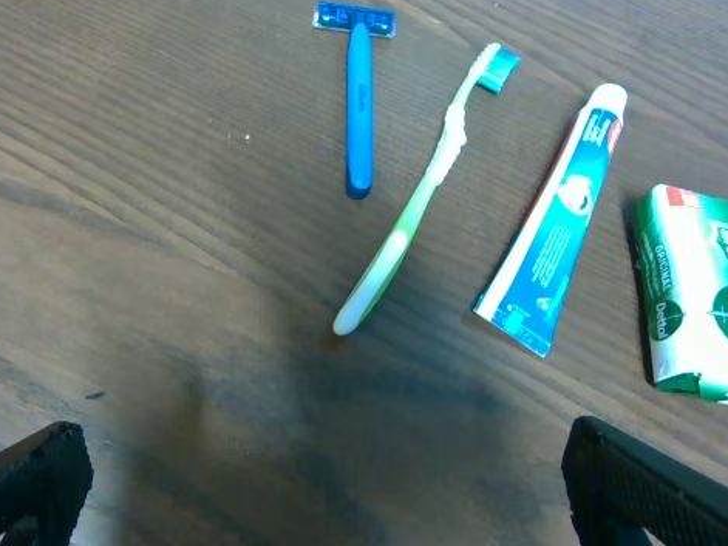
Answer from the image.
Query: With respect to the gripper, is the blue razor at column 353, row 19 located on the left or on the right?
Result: right
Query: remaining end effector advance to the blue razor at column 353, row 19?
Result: about 21.5 centimeters
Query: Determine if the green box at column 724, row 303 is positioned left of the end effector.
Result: no
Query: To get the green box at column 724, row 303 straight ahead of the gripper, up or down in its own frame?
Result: down
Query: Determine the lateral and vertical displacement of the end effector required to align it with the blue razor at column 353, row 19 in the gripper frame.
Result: right by 2.0 centimeters and up by 7.4 centimeters
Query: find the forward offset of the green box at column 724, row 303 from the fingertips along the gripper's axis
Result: about 9.1 centimeters
